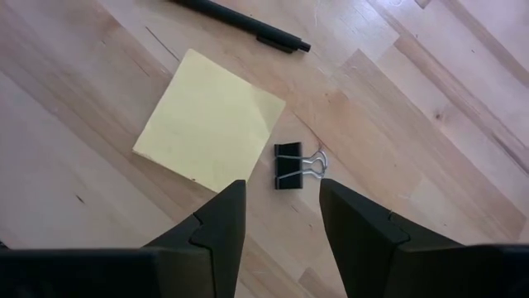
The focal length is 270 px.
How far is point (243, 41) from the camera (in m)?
0.209
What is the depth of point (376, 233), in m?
0.066
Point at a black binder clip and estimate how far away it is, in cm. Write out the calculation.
Pixel: (291, 170)
Endpoints: (300, 144), (302, 187)
Apparent span = √((302 − 300)² + (187 − 144)²) = 43 px
Physical span ≈ 3.0 cm
Depth = focal length × physical span ÷ apparent span = 270 × 3.0 ÷ 43 = 18.8 cm
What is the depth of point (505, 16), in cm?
28.4
